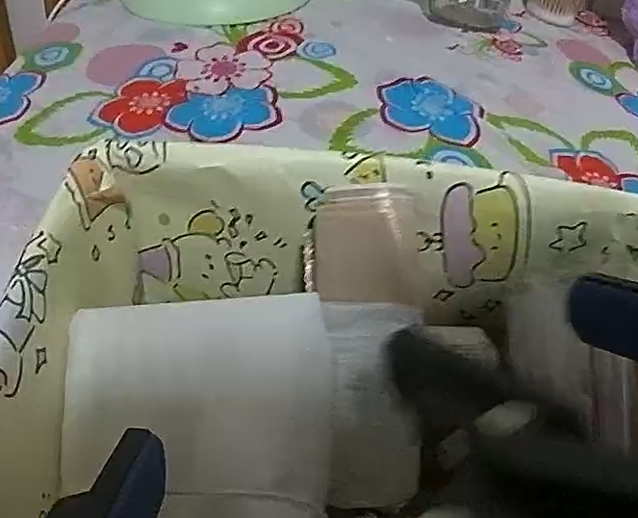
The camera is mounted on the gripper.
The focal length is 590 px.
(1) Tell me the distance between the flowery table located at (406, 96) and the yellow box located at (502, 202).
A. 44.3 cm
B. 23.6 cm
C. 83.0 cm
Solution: B
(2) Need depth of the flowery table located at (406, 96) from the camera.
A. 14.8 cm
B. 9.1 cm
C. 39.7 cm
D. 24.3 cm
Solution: C
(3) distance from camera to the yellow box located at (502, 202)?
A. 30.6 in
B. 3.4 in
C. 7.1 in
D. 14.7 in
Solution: C
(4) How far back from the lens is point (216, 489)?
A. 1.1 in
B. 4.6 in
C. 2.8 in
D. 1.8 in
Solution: B
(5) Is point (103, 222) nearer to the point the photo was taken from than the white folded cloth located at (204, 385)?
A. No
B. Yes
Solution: A
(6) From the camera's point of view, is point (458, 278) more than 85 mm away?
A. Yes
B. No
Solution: A
